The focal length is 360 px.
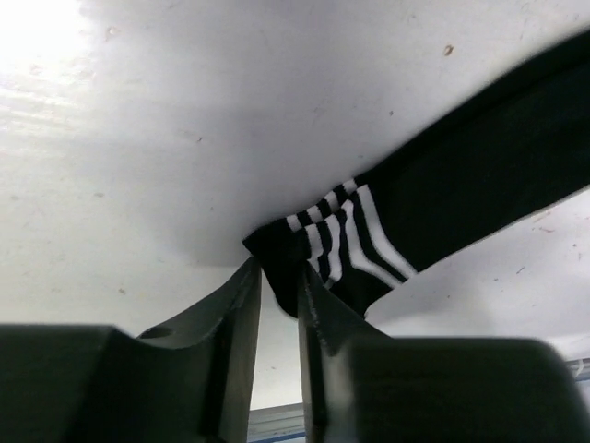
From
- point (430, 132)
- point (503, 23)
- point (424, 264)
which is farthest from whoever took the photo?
point (424, 264)

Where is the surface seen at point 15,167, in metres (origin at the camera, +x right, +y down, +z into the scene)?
(-0.075, -0.015, 0.096)

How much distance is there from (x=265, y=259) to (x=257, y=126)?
0.055 metres

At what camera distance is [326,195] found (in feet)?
0.438

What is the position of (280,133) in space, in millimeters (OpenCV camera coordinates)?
(-4, -27, 109)

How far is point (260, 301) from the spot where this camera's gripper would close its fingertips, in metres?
0.030

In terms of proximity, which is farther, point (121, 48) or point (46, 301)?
point (46, 301)

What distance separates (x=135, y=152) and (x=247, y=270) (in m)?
0.058

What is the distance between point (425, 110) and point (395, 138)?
0.042 ft

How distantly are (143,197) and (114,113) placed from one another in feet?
0.097

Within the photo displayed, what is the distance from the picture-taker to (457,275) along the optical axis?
20.6 centimetres

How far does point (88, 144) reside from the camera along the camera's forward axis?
0.318ft

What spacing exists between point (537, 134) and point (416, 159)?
1.87 inches

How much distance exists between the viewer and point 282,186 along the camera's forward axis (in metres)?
0.125

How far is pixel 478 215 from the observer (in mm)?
158

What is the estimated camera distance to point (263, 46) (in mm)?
90

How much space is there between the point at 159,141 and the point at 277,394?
0.235 meters

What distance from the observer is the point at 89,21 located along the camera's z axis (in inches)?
3.04

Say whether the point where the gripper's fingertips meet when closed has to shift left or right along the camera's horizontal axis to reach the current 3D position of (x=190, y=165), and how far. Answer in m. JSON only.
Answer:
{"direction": "left", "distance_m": 0.026}

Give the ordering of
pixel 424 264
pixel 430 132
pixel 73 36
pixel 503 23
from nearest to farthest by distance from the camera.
pixel 73 36 → pixel 503 23 → pixel 430 132 → pixel 424 264

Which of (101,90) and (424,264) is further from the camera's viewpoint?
(424,264)

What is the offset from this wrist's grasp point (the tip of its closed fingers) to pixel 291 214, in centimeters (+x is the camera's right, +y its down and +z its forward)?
(0.5, -2.1, -1.3)

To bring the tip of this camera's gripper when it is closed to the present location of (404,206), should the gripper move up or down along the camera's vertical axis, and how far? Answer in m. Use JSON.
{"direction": "up", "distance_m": 0.025}

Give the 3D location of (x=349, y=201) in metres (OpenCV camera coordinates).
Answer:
(0.021, -0.008, 0.134)

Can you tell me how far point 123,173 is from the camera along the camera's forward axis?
106mm

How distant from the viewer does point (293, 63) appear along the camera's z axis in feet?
0.311
